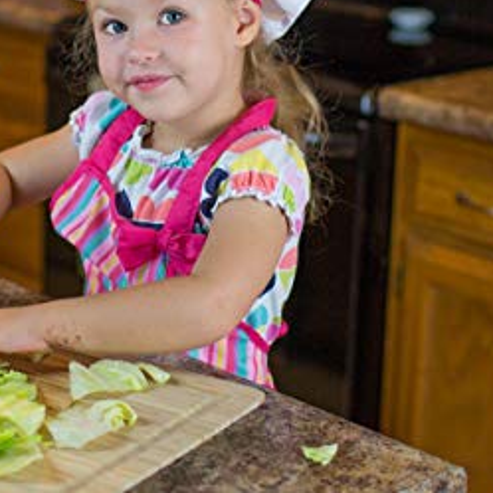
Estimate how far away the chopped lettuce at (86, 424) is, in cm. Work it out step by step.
Opposite edges: (51, 440), (130, 405)
Actual size ≈ 6.0 cm
Apparent size = √((130 − 51)² + (440 − 405)²) = 86 px
Focal length ≈ 2040 px
Depth = focal length × actual size ÷ apparent size = 2040 × 6.0 ÷ 86 = 142.3 cm
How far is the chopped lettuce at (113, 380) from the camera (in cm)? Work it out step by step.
Opposite edges: (67, 381), (170, 375)
Actual size ≈ 7.5 cm
Apparent size = √((170 − 67)² + (381 − 375)²) = 103 px
Depth = focal length × actual size ÷ apparent size = 2040 × 7.5 ÷ 103 = 148.5 cm
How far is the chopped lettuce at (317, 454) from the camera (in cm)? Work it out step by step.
Opposite edges: (301, 452), (339, 448)
Actual size ≈ 2.6 cm
Apparent size = √((339 − 301)² + (452 − 448)²) = 38 px
Depth = focal length × actual size ÷ apparent size = 2040 × 2.6 ÷ 38 = 139.6 cm
